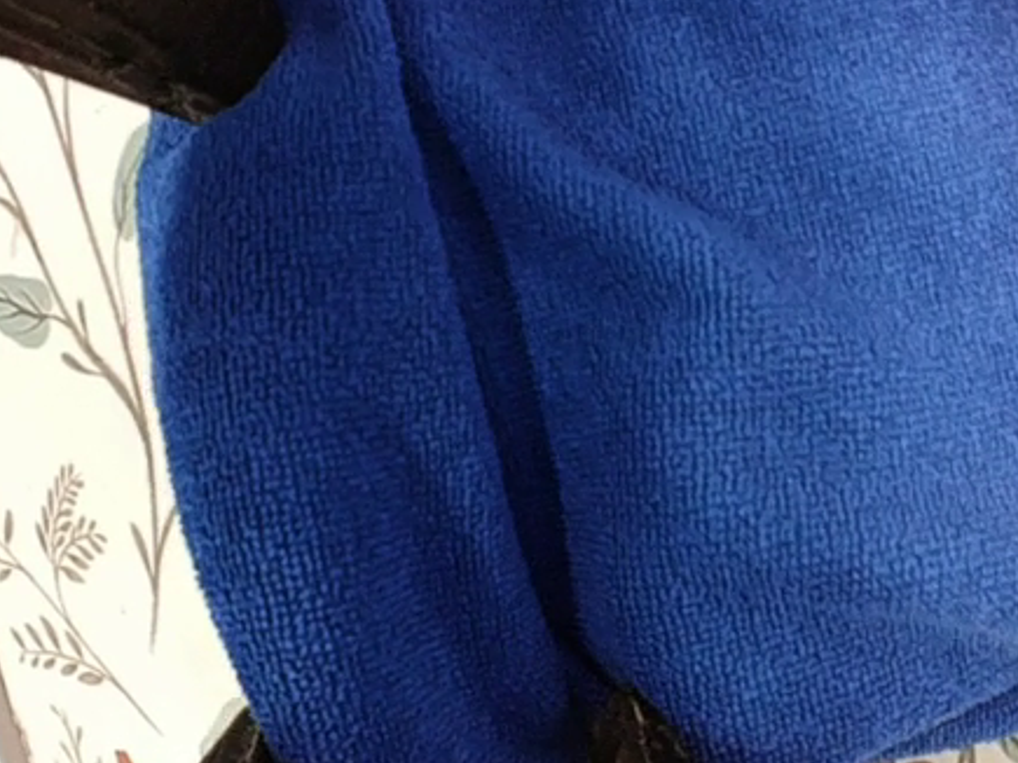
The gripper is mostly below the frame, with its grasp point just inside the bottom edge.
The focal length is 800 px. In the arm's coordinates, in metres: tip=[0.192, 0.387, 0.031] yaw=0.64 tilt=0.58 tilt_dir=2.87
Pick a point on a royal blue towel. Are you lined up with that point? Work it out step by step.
Royal blue towel: pixel (665, 284)
Spot straight below the gripper: (443, 734)
Gap right in the picture ≈ 0.027 m
Gap up in the picture ≈ 0.056 m
Picture right, in the arm's axes = (cos(yaw), sin(yaw)) = (cos(0.64), sin(0.64)) = (0.802, 0.597)
Picture up, in the arm's axes = (-sin(yaw), cos(yaw)) = (-0.597, 0.802)
Move = gap right × picture right + gap up × picture up = 0.027 × (0.802, 0.597) + 0.056 × (-0.597, 0.802) = (-0.012, 0.061) m
New position = tip + move = (0.192, 0.387) + (-0.012, 0.061) = (0.180, 0.448) m
Length of the move = √((-0.012)² + 0.061²) = 0.062 m
Lined up (within 0.02 m)? 0.062 ≥ 0.02, so no
